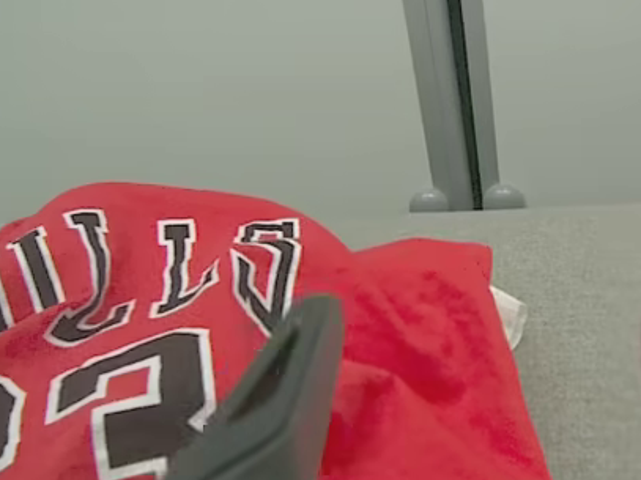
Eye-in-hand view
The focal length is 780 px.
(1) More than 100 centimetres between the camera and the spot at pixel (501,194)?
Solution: no
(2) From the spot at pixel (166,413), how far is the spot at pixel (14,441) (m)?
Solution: 0.035
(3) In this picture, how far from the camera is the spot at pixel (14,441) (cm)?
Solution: 20.3
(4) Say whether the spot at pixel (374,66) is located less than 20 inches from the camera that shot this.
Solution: no
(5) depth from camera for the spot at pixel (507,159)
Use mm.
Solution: 680
